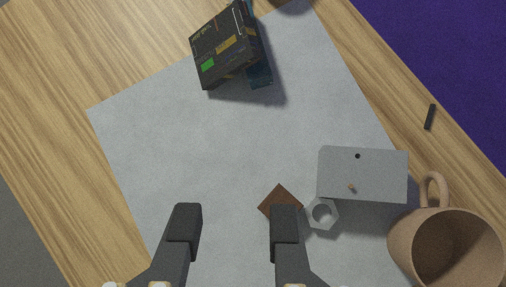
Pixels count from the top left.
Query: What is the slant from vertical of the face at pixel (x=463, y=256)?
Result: 3 deg
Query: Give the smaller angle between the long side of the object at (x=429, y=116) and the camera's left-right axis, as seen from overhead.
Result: 72 deg
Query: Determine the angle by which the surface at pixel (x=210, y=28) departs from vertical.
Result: 52 deg
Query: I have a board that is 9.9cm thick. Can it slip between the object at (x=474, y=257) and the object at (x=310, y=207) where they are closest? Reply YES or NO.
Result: NO
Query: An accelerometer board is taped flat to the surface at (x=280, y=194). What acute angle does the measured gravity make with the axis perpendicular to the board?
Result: 0 deg
